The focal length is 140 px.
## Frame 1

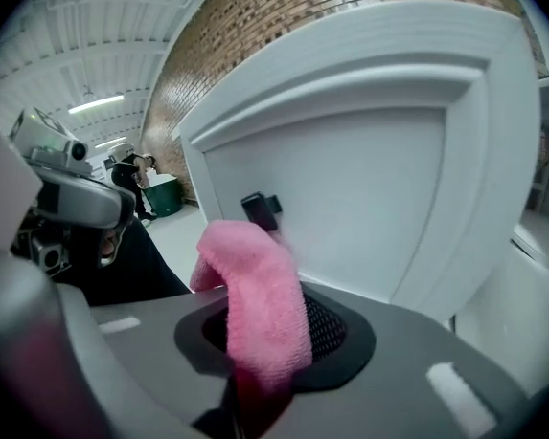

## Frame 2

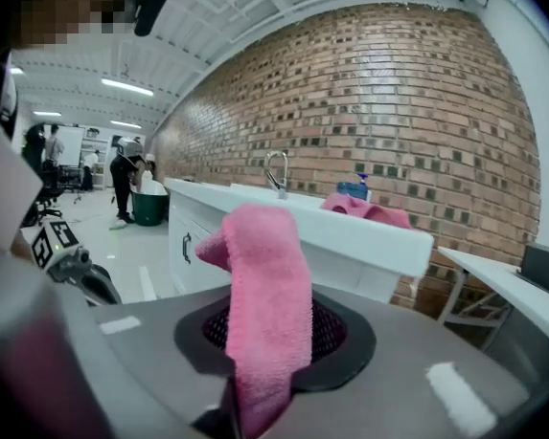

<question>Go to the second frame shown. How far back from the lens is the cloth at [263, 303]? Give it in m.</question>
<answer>The camera is 0.070 m from the cloth at [263, 303].</answer>
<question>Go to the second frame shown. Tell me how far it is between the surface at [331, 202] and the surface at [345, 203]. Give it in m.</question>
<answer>I'd say 0.022 m.</answer>
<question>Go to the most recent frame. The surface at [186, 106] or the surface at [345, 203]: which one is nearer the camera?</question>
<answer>The surface at [345, 203] is closer to the camera.</answer>
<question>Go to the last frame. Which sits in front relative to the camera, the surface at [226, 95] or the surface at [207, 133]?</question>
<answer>The surface at [226, 95] sits closer.</answer>
